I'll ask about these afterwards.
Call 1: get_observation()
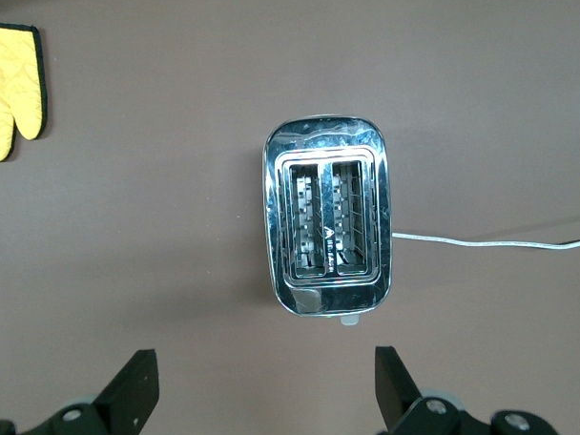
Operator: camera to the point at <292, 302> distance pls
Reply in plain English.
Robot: From where the picture was taken, the point at <292, 302> is about 46.0 cm away.
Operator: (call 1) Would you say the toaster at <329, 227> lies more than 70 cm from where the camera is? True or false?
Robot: False
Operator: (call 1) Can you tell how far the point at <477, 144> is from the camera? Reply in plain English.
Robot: The range from the camera to the point at <477, 144> is 61.4 cm.
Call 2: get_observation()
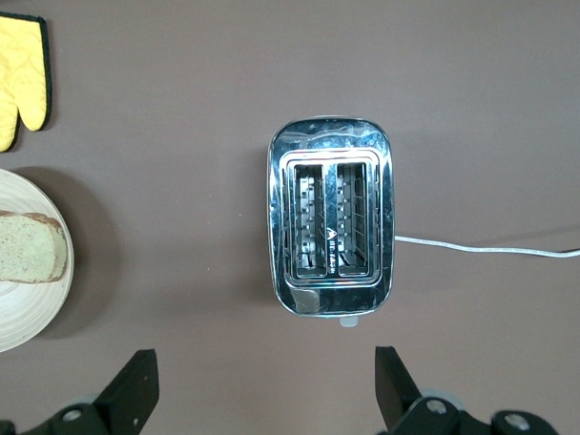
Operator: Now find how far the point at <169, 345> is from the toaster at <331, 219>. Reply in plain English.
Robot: The direct distance between the toaster at <331, 219> and the point at <169, 345> works out to 39.8 cm.
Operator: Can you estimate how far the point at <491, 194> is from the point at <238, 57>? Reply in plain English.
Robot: The segment joining the point at <238, 57> and the point at <491, 194> has a length of 48.2 cm.
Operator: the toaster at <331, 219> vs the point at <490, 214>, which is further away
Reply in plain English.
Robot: Of the toaster at <331, 219> and the point at <490, 214>, the more distant from the viewpoint is the point at <490, 214>.
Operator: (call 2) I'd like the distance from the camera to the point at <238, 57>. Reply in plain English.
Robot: In camera coordinates, the point at <238, 57> has a depth of 60.6 cm.
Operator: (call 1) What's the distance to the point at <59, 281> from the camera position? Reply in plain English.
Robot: The camera is separated from the point at <59, 281> by 64.3 cm.
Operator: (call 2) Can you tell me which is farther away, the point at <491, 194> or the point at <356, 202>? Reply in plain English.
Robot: Comparing the point at <491, 194> with the point at <356, 202>, the object at greater depth is the point at <491, 194>.
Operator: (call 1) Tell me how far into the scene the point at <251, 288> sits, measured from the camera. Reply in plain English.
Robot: The camera is separated from the point at <251, 288> by 64.0 cm.
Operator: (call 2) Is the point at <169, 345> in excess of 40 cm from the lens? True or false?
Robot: True
